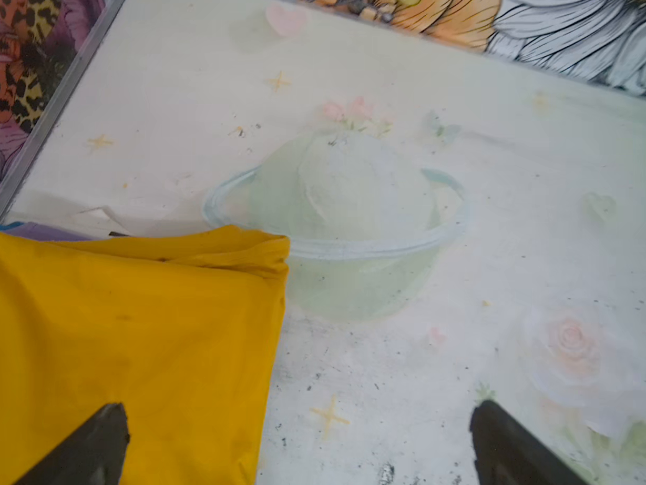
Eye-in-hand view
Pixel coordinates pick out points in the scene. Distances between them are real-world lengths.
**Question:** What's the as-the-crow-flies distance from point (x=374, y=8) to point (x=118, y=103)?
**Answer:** 34.4 centimeters.

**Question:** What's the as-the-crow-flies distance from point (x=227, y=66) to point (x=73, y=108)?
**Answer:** 16.5 centimeters.

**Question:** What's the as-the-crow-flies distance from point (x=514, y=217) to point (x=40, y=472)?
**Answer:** 41.9 centimeters.

